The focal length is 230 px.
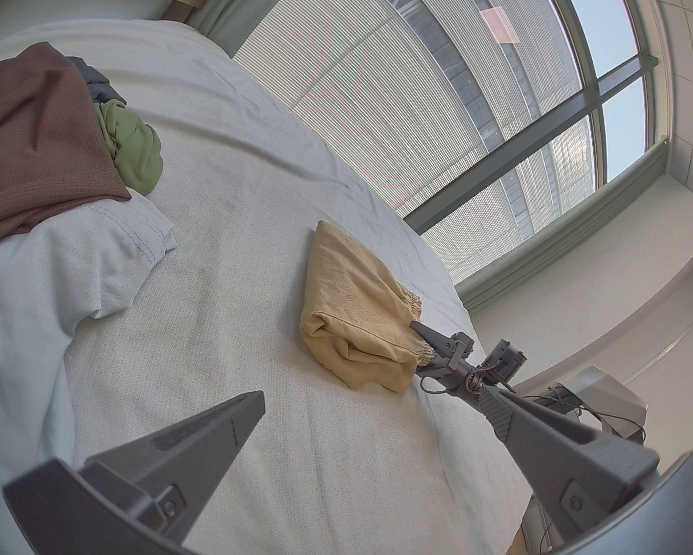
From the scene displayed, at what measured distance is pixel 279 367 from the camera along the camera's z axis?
0.223 metres

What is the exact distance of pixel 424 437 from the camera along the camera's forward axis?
317mm

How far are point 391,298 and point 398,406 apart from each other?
0.553 ft

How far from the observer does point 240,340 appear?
20.9 cm

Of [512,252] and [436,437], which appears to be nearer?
[436,437]

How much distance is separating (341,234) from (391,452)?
0.349 metres

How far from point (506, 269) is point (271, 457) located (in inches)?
77.53

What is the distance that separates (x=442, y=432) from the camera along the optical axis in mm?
355

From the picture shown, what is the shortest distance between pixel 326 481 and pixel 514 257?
1910mm

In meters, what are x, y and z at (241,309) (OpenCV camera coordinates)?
(-0.109, 0.033, 0.228)

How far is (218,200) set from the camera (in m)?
0.280

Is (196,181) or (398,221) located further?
(398,221)

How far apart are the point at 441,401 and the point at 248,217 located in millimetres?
485

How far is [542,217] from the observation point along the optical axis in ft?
4.577

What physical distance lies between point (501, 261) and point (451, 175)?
0.838m

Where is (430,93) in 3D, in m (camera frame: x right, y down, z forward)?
(0.399, -0.916, 0.905)

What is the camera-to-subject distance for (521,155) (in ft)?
3.400

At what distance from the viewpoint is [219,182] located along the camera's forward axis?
29.7 cm

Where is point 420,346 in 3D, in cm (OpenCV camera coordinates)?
(11.2, 10.7, 33.4)

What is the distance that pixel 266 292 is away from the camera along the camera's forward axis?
26.5 centimetres

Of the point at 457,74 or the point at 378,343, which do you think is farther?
the point at 457,74

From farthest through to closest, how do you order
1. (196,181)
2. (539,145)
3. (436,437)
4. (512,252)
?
(512,252)
(539,145)
(436,437)
(196,181)

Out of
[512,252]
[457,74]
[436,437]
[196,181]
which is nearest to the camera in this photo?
[196,181]
